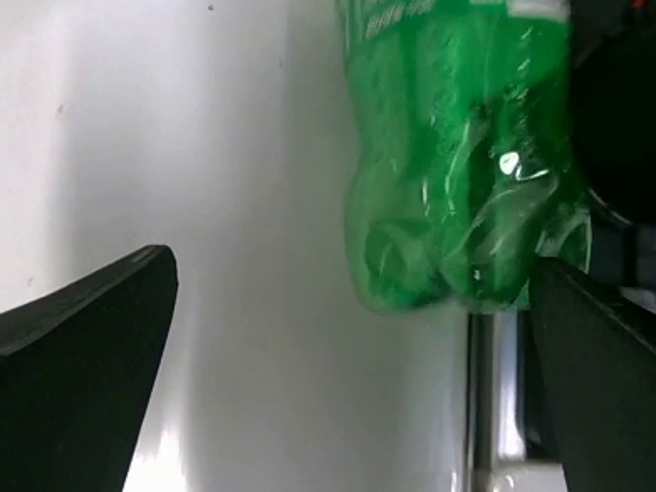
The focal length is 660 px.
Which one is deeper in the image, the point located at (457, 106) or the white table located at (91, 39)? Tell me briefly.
The white table is further away.
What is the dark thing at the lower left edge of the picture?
A gripper finger
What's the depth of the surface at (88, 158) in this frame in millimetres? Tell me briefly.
I'd estimate 184 mm.
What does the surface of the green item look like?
It is shiny and wrinkled like plastic, with bright glare spots and some pale lettering near the top.
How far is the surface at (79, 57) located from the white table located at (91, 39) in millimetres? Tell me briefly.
Estimated: 6 mm.
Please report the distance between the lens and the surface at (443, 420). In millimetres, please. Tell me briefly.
About 194 mm.
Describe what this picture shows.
A shiny green plastic package or pouch sits over a pale, glossy surface between two dark gripper fingers, with black and metallic items along the right side.
